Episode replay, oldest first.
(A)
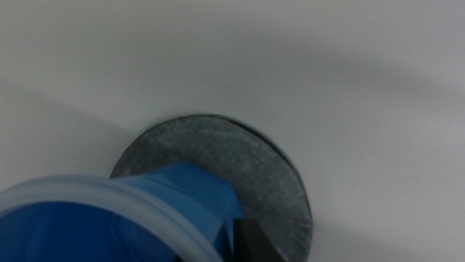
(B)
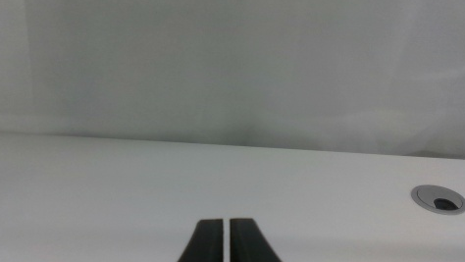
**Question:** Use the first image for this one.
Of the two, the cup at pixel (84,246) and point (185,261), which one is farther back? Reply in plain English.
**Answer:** Of the cup at pixel (84,246) and point (185,261), the more remote from the camera is the cup at pixel (84,246).

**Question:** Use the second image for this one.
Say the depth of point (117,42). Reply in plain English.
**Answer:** Measured from the camera, point (117,42) is 537 mm away.

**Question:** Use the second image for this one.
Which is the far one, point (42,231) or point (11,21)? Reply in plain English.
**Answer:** Comparing point (11,21) and point (42,231), the more distant object is point (11,21).

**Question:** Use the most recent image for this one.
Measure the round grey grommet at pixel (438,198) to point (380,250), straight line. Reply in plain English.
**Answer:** distance from the round grey grommet at pixel (438,198) to point (380,250) is roughly 137 mm

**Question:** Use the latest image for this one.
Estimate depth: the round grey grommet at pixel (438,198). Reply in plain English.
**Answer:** Looking through the camera, the round grey grommet at pixel (438,198) is about 512 mm away.

